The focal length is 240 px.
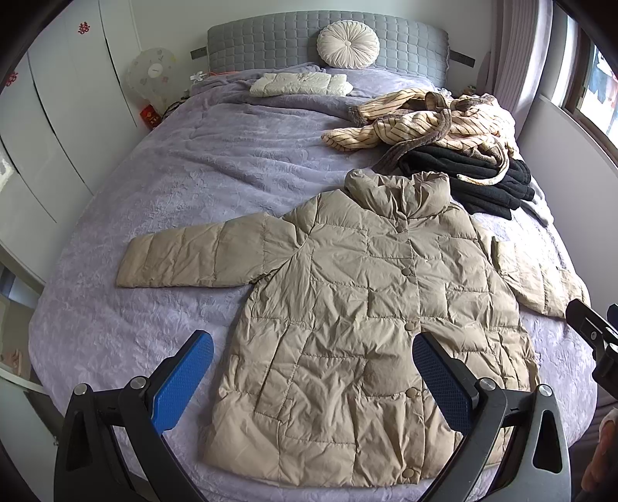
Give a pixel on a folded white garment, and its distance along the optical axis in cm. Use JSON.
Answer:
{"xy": [301, 84], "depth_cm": 68.9}

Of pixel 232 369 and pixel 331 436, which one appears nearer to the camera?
pixel 331 436

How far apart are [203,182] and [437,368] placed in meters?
0.56

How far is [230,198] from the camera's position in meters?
0.46

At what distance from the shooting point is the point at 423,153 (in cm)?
41.7

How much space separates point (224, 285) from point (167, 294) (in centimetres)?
11.1

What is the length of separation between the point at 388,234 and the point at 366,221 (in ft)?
0.14

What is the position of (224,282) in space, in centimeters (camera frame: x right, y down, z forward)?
(-12.4, 2.8, 33.3)

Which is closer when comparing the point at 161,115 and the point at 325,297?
the point at 325,297

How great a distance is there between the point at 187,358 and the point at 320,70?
1.24m

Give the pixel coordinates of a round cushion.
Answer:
[348,44]

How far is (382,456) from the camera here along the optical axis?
0.18 metres

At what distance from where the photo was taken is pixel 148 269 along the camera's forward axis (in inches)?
13.96

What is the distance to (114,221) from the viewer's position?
0.45 m

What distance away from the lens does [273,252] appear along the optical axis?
1.154 feet

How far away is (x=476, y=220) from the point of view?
0.37 meters

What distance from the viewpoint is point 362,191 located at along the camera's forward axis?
381 millimetres

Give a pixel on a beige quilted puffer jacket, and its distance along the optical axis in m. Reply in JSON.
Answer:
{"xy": [348, 309], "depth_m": 0.296}

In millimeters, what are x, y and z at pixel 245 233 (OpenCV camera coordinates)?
(-105, -47, 374)

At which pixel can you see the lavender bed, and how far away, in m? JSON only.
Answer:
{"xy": [174, 193], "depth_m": 0.484}

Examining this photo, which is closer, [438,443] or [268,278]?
[438,443]
